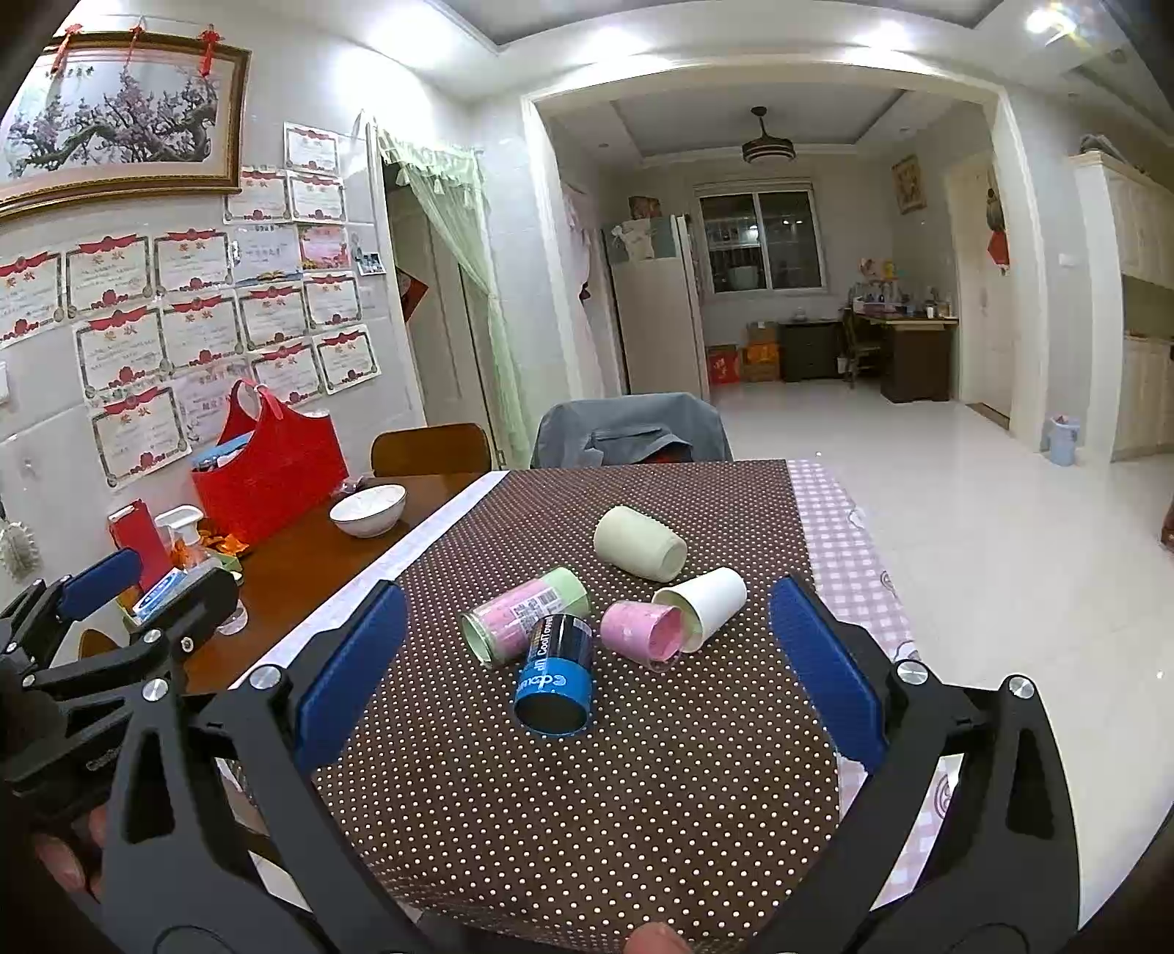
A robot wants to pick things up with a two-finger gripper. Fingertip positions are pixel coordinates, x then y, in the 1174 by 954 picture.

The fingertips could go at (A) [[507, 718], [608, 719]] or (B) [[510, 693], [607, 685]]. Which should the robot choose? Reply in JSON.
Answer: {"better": "B", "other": "slips"}

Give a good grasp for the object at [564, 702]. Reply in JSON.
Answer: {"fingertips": [[517, 673], [606, 666]]}

